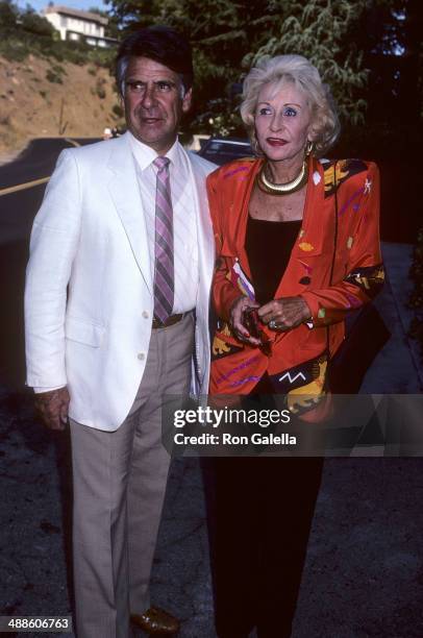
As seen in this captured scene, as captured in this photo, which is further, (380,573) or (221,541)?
(380,573)

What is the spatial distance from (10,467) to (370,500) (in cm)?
224

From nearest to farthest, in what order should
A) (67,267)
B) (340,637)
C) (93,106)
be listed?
(67,267)
(340,637)
(93,106)

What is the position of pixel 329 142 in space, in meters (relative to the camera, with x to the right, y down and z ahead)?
(0.46, -0.69, 2.59)

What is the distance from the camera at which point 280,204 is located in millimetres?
2508

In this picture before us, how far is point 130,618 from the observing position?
9.72ft

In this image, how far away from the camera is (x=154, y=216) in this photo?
8.24 ft

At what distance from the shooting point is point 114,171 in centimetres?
242

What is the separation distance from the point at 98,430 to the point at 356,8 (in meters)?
27.2

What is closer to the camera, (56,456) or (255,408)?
(255,408)

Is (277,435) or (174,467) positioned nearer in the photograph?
(277,435)

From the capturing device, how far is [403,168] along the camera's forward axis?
465 inches

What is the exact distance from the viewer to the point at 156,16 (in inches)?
1275

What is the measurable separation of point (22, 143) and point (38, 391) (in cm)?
4452

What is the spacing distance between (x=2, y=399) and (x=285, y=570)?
318cm

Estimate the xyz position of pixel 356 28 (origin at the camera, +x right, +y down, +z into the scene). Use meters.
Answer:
(5.66, -11.30, 25.98)

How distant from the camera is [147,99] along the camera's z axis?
2.50 metres

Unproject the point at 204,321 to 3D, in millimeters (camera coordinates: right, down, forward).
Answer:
(-27, 10, 2658)

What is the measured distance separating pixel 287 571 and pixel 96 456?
914mm

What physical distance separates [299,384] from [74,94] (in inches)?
2797

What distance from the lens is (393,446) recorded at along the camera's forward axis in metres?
4.66

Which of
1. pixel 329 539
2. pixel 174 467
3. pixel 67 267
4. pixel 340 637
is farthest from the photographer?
pixel 174 467

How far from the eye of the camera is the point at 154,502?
9.28 ft
